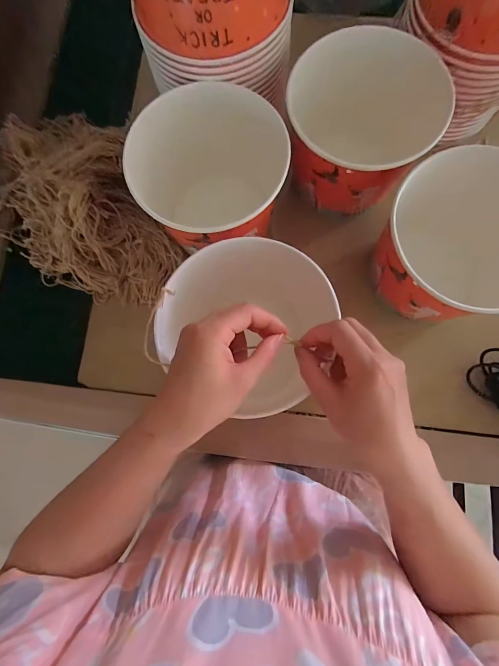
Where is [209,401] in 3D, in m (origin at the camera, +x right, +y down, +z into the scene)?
(-0.028, 0.048, 0.237)

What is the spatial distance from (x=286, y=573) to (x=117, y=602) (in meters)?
0.130

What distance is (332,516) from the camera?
1.134 feet

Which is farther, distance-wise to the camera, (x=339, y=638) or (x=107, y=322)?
(x=107, y=322)

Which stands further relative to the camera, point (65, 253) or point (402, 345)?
point (402, 345)

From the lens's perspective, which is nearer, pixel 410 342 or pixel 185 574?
pixel 185 574

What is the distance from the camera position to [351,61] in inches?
15.09

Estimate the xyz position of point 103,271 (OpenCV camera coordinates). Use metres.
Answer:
(-0.183, -0.077, 0.424)

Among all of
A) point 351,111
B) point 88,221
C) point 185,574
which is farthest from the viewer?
point 351,111

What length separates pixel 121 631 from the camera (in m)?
0.222

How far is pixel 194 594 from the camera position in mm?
242

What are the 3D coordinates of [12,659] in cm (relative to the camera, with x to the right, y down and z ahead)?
(-13.8, 19.0, 19.7)

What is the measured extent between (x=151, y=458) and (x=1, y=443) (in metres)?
1.287

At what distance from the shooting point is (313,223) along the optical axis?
47.8 centimetres

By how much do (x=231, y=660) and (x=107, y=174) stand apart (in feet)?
1.517

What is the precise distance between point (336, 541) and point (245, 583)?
97 millimetres

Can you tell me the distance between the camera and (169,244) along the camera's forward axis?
435mm

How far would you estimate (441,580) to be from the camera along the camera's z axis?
282 millimetres

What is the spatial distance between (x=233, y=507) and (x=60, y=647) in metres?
0.166

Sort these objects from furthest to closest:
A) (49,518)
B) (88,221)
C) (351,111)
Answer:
(351,111)
(88,221)
(49,518)

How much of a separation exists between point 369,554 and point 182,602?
0.538ft

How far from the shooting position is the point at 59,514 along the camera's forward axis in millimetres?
282

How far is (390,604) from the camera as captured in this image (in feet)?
0.828
